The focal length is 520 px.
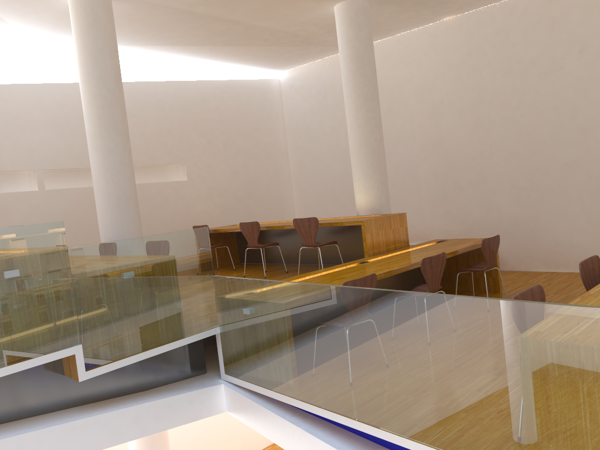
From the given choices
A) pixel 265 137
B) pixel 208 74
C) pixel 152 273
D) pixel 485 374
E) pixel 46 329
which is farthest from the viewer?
pixel 265 137

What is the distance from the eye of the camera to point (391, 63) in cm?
784

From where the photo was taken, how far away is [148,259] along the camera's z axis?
3579 millimetres

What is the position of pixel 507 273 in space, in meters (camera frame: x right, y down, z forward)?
(2.69, 0.63, 6.72)

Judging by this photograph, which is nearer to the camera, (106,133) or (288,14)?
(106,133)

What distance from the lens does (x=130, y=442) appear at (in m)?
5.52

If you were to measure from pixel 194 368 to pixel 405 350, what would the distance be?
210 centimetres

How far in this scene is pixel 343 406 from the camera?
301 centimetres

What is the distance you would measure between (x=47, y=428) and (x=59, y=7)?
15.0 feet

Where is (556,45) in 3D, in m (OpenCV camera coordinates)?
(3.05, -2.13, 6.19)

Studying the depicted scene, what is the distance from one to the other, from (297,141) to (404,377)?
23.6 ft

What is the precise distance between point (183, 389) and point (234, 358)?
0.43 metres

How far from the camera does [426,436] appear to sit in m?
2.57

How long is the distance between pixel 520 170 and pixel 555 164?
0.44 m

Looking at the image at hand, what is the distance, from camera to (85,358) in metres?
3.21

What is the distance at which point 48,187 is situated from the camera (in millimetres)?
6883

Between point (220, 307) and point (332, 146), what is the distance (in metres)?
5.41

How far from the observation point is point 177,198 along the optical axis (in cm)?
798

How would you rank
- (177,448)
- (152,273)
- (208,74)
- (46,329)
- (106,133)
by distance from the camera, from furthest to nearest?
(208,74)
(177,448)
(106,133)
(152,273)
(46,329)

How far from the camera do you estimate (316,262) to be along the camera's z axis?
6.92m

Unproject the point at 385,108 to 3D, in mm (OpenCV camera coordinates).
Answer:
(1314, -1793, 8009)

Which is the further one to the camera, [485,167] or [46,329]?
[485,167]

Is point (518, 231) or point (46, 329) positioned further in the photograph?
point (518, 231)
